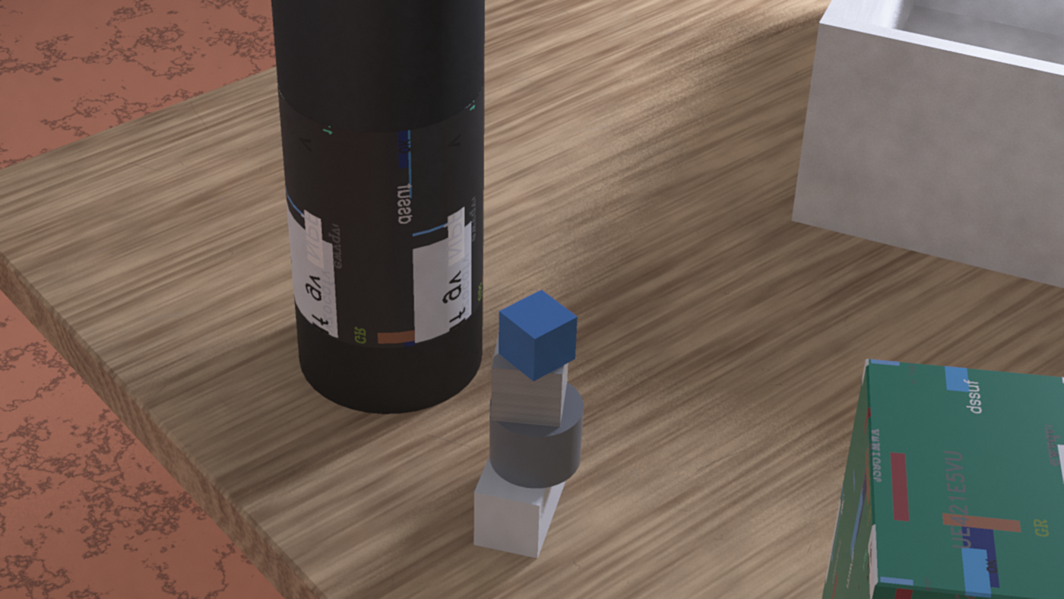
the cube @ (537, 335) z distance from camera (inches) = 27.5
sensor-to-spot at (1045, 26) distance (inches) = 43.4
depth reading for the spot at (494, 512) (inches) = 29.4
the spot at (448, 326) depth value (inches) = 31.7
